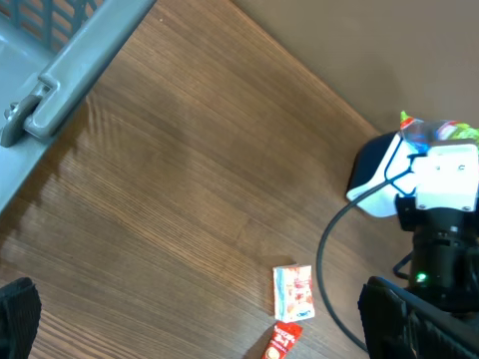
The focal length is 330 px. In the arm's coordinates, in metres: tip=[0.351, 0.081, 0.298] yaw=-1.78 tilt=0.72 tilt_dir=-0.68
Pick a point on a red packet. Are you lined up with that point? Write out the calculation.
Red packet: at (287, 330)
Going straight down, the gripper lands at: (100, 250)
Gap right in the image ≈ 0.253 m
Gap up in the image ≈ -0.108 m
Image right, in the arm's axes = (cos(yaw), sin(yaw)) = (cos(-1.78), sin(-1.78)) = (-0.208, -0.978)
Image up, in the arm's axes = (-sin(yaw), cos(yaw)) = (0.978, -0.208)
Move = gap right * image right + gap up * image up = 0.253 * (-0.208, -0.978) + (-0.108) * (0.978, -0.208) = (-0.158, -0.225) m
New position = tip + move = (0.351, 0.081) + (-0.158, -0.225) = (0.193, -0.144) m
Length of the move = sqrt((-0.158)^2 + (-0.225)^2) = 0.275 m
Lined up (within 0.02 m)? 0.275 >= 0.02, so no
